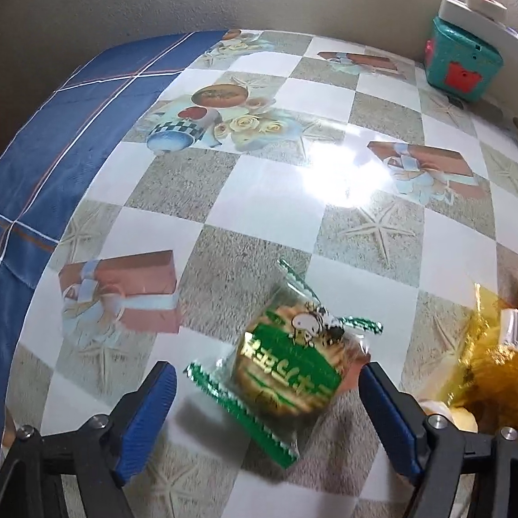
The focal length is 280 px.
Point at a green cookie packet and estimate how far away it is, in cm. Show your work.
Location: (295, 355)
Endpoints: (237, 419), (328, 312)
Size in pixels = √((328 − 237)² + (419 − 312)²) = 140 px
Physical size ≈ 6.4 cm
Distance = focal length × physical size ÷ size in pixels = 280 × 6.4 ÷ 140 = 12.8 cm
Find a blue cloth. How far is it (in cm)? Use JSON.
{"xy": [76, 129], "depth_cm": 21.4}
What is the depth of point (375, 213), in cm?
16.1
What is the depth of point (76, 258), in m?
0.163
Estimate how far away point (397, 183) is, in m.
0.167
